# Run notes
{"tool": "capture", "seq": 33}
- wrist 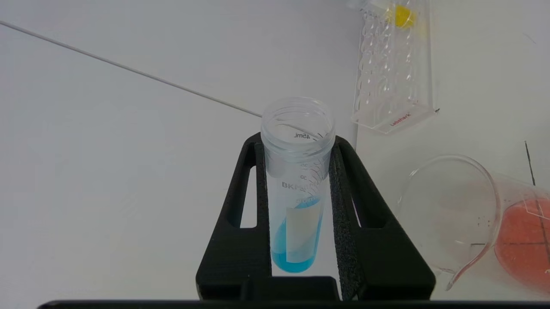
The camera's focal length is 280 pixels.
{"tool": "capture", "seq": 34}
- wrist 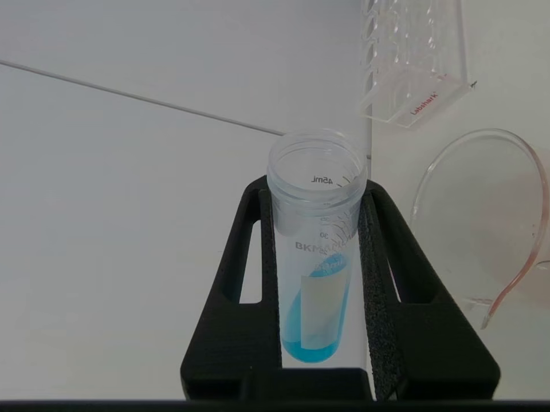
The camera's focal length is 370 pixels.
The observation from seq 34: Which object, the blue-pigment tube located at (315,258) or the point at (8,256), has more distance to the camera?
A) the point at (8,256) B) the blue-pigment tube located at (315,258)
A

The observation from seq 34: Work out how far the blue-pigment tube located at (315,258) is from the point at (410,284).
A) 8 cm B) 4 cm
B

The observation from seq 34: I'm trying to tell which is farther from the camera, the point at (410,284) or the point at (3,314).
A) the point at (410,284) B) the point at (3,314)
B

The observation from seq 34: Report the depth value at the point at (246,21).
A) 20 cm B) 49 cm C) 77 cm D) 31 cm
B

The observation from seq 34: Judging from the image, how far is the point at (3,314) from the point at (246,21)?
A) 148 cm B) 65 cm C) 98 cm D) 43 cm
D

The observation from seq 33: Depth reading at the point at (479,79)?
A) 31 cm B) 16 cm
A

